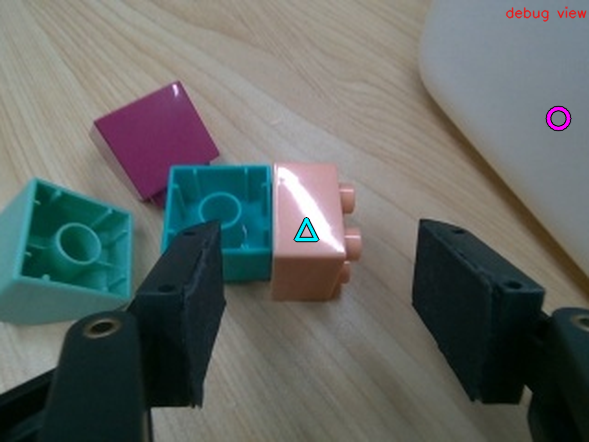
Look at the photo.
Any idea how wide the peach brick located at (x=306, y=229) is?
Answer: Width-wise, the peach brick located at (x=306, y=229) comes in at 24 mm.
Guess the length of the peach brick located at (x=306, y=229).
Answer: The longest measurement of the peach brick located at (x=306, y=229) is around 42 mm.
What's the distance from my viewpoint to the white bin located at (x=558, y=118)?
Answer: The image puts the white bin located at (x=558, y=118) at a depth of 117 mm.
